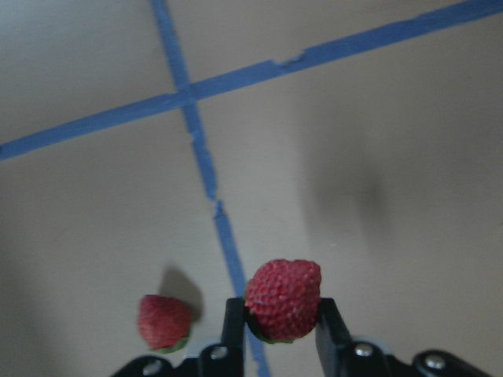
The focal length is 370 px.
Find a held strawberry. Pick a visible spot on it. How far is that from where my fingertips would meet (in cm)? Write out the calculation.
Where the fingertips would meet: at (280, 320), depth ≈ 16.0 cm
Held strawberry: at (283, 298), depth ≈ 13.5 cm
Forward = object depth − fingertip depth = 13.5 − 16.0 = -2.5 cm
Right of the fingertips ≈ -0.1 cm
Down from the fingertips ≈ -1.7 cm
Straight-line distance = √(forward² + right² + down²) = √((-2.5)² + (-0.1)² + (-1.7)²) = 3.0 cm
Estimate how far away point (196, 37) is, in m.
0.202
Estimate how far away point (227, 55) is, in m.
0.201
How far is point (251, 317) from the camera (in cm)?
14.0
